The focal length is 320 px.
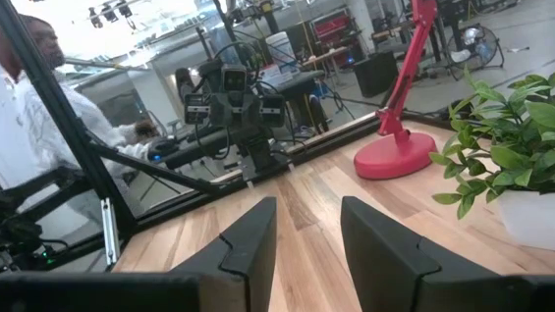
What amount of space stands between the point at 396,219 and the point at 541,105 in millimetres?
233

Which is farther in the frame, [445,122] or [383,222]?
[445,122]

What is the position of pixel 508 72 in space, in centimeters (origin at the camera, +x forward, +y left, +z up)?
(358.8, -264.2, 96.2)

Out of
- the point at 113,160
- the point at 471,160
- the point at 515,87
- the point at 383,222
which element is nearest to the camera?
the point at 383,222

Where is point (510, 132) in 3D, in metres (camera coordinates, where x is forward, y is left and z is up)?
(0.260, -0.193, 0.019)

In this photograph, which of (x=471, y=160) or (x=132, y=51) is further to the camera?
(x=132, y=51)

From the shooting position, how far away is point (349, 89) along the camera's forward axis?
4687 mm

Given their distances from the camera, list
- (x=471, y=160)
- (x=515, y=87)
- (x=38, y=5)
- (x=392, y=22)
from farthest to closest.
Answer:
(x=392, y=22), (x=38, y=5), (x=471, y=160), (x=515, y=87)

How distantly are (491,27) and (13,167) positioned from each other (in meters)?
6.283

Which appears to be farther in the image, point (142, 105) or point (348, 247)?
point (142, 105)

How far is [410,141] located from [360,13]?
14.558 ft

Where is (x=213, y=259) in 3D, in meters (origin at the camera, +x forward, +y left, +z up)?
(0.063, 0.013, -0.021)

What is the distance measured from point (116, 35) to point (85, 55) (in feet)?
1.483

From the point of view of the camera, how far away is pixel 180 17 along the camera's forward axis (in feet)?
13.537

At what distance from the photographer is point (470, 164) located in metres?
0.294

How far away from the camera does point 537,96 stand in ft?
0.808

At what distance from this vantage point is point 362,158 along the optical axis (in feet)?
1.961

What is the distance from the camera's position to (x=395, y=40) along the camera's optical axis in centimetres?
463.3

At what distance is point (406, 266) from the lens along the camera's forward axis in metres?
0.063

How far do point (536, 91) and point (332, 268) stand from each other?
274 millimetres

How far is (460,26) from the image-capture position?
4402mm

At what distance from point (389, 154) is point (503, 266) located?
11.38 inches

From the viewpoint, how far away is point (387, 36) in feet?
15.061
